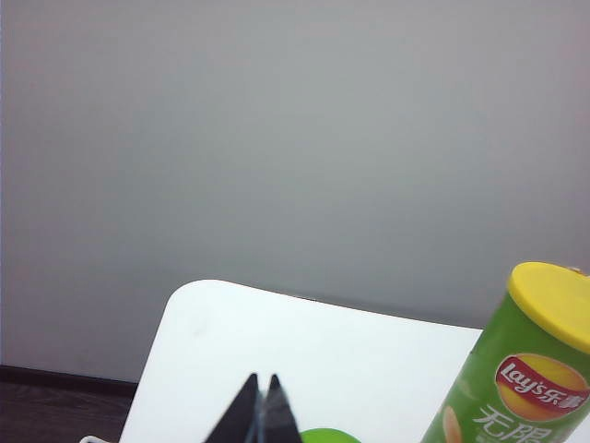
| camera-to-can located at (521, 370) distance | 224 millimeters |
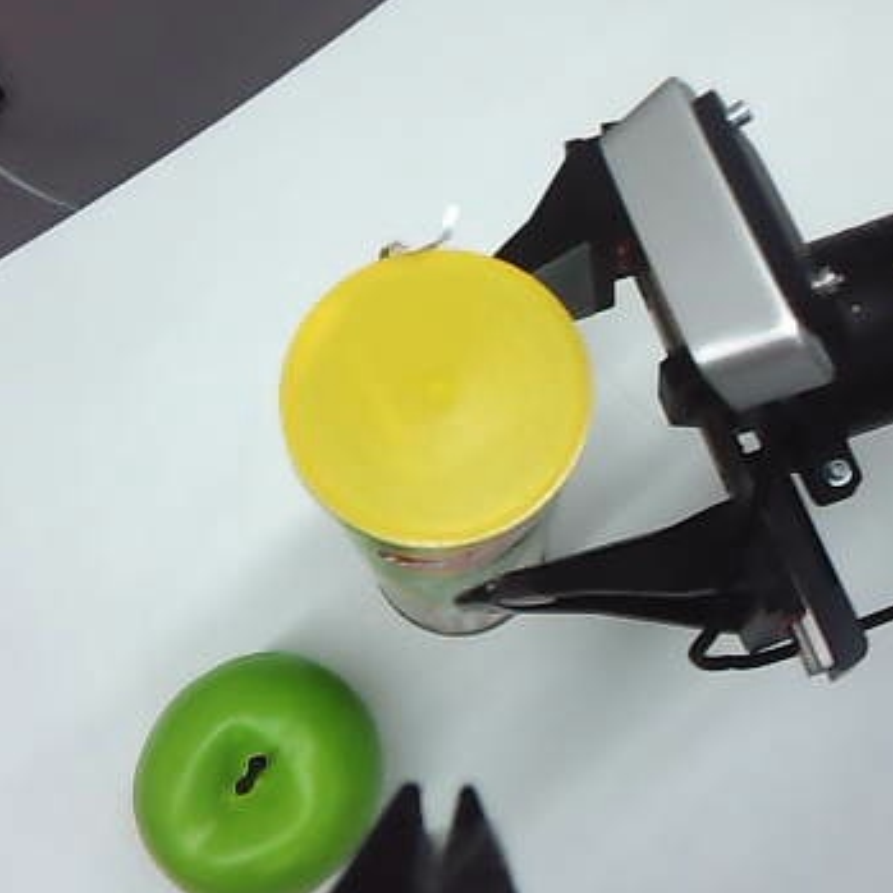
| camera-to-apple located at (257, 779) distance | 371 millimeters |
